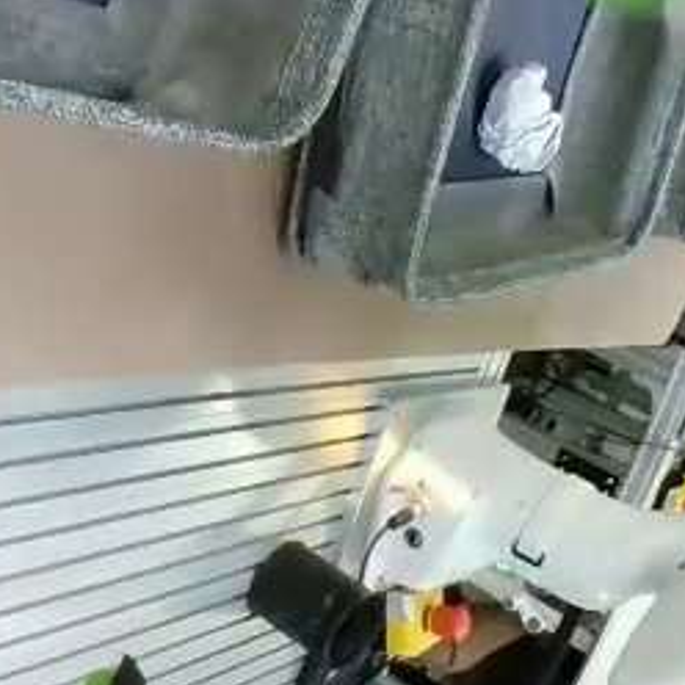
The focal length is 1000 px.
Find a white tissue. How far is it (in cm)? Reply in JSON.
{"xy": [520, 122], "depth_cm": 54.9}
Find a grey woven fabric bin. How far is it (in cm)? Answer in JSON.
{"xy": [219, 34], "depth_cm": 35.7}
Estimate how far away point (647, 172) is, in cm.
61.5
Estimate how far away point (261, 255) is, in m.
0.558
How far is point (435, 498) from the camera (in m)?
1.001
